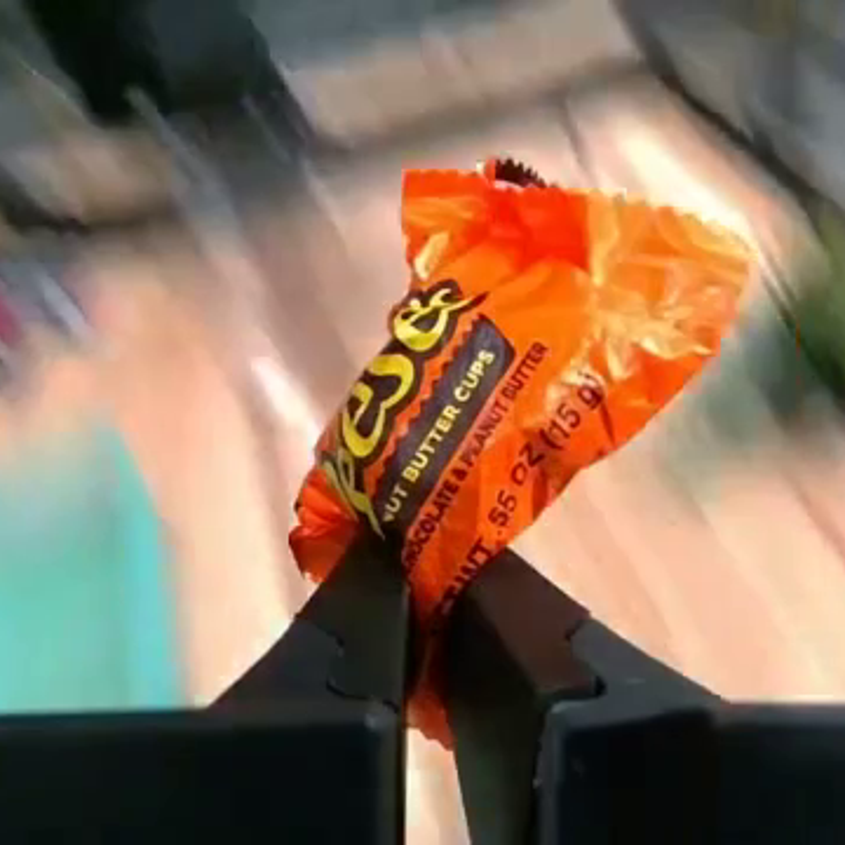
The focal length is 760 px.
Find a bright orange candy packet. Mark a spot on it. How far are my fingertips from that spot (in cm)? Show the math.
Where the fingertips would meet: pixel (434, 552), depth ≈ 10.9 cm
Bright orange candy packet: pixel (562, 318), depth ≈ 8.8 cm
Forward = object depth - fingertip depth = 8.8 - 10.9 = -2.1 cm
Right of the fingertips ≈ 1.3 cm
Down from the fingertips ≈ -3.1 cm
Distance = √(forward² + right² + down²) = √((-2.1)² + 1.3² + (-3.1)²) = 4.0 cm
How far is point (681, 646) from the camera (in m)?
0.349
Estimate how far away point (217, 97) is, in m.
0.576
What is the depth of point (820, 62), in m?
0.625
